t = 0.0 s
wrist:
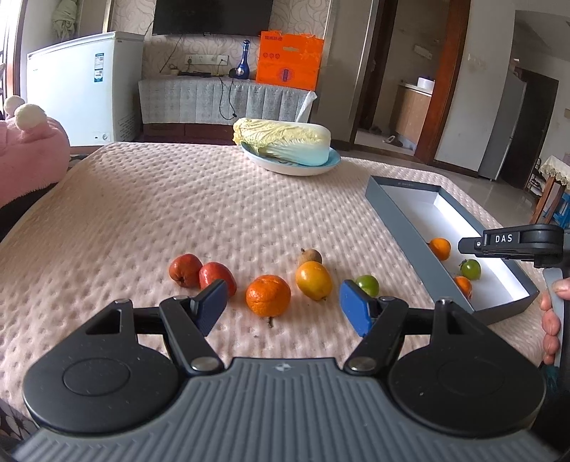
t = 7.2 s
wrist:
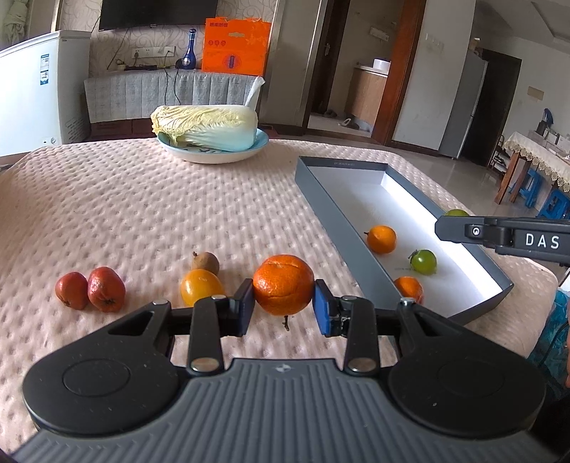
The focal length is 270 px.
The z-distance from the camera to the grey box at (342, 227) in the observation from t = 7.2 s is 10.8 inches.
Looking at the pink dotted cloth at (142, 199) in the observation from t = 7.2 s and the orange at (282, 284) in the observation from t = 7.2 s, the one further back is the pink dotted cloth.
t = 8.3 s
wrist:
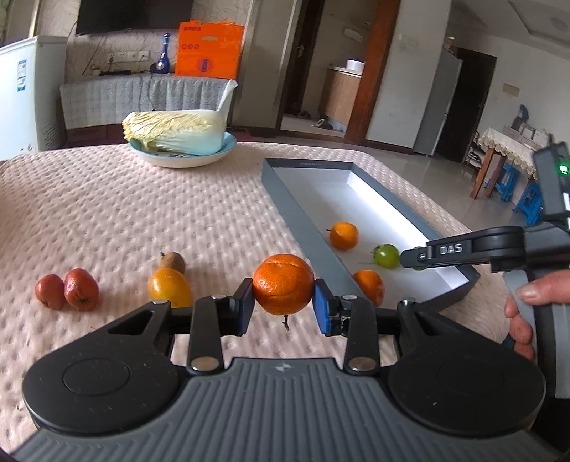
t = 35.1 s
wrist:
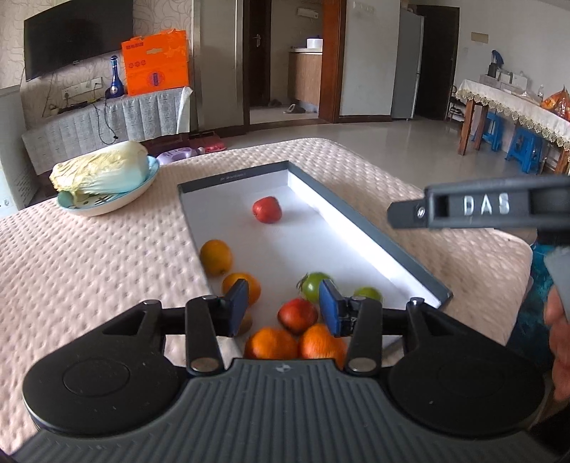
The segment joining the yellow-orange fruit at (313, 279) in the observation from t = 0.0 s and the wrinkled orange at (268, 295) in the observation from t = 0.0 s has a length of 1.9 inches.
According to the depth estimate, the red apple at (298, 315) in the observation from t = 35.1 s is 7.6 inches from the camera.
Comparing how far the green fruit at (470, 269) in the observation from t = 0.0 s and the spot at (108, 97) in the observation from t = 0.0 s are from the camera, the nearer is the green fruit at (470, 269) in the observation from t = 0.0 s.
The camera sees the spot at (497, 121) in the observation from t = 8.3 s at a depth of 115.4 inches.
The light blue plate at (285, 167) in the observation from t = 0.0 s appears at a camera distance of 17.9 inches.
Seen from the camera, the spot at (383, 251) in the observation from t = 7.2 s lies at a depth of 11.1 inches.
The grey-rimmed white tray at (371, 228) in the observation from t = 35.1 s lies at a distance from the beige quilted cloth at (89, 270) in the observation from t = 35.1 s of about 13.1 inches.
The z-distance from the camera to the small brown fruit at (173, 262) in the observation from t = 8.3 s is 8.6 inches.
